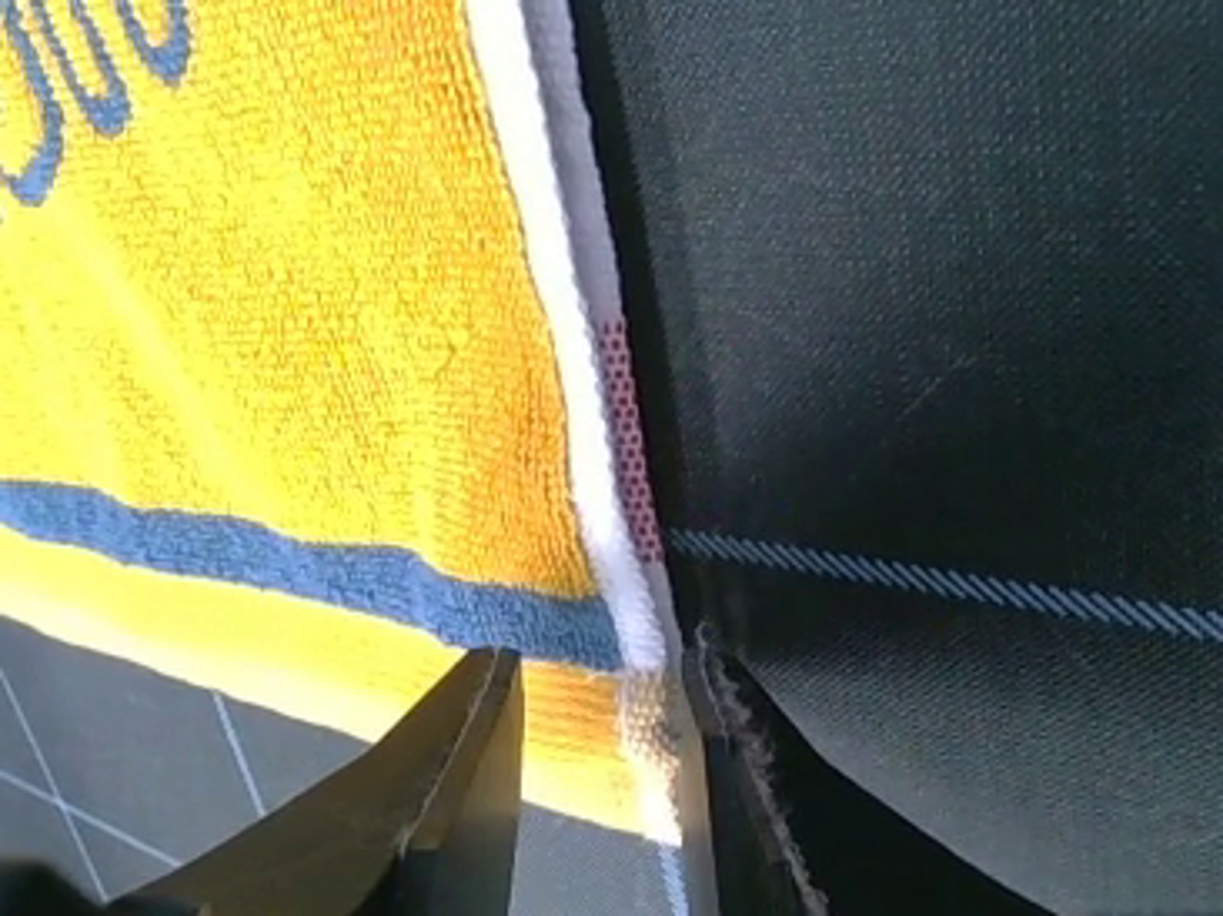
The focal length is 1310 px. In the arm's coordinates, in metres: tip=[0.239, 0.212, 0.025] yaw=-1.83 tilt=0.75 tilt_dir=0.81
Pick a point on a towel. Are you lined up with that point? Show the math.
Towel: at (105, 85)
Where the gripper would land if lowered straight down: (630, 659)
Error right in the image ~ -0.082 m
Error up in the image ~ 0.055 m
Image right, in the arm's axes = (cos(yaw), sin(yaw)) = (cos(-1.83), sin(-1.83)) = (-0.256, -0.967)
Image up, in the arm's axes = (-sin(yaw), cos(yaw)) = (0.967, -0.256)
Move = error right * image right + error up * image up = -0.082 * (-0.256, -0.967) + 0.055 * (0.967, -0.256) = (0.074, 0.065) m
New position = tip + move = (0.239, 0.212) + (0.074, 0.065) = (0.313, 0.277) m
Length of the move = sqrt(0.074**2 + 0.065**2) = 0.098 m
Lined up (within 0.02 m)? 0.098 >= 0.02, so no
